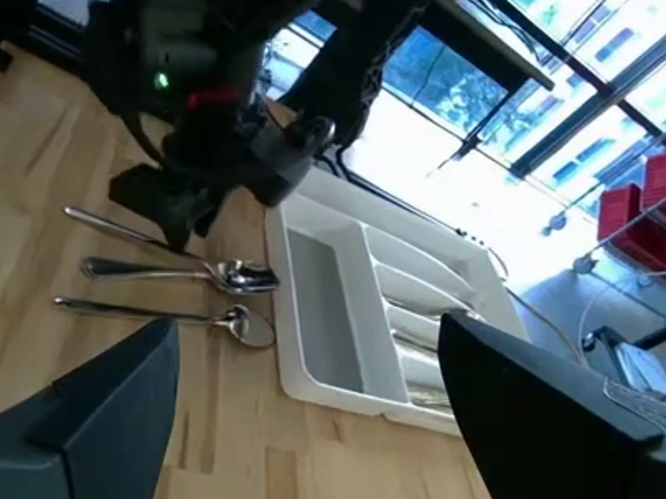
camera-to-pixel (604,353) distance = 118.9 in
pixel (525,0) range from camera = 145.2 in
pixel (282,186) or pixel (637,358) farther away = Pixel (637,358)
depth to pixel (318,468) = 17.4 in
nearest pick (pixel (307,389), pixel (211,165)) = Pixel (211,165)
